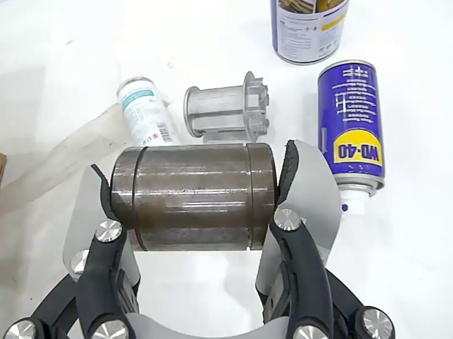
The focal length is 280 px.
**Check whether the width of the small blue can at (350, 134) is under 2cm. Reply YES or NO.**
NO

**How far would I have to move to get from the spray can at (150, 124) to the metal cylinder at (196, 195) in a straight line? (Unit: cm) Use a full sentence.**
The Euclidean distance from the spray can at (150, 124) to the metal cylinder at (196, 195) measures 15.0cm.

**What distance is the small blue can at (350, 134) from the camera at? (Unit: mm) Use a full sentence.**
The depth of the small blue can at (350, 134) is 185mm.

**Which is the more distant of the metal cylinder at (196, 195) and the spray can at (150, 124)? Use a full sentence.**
Given the metal cylinder at (196, 195) and the spray can at (150, 124), the farther one from the lens is the spray can.

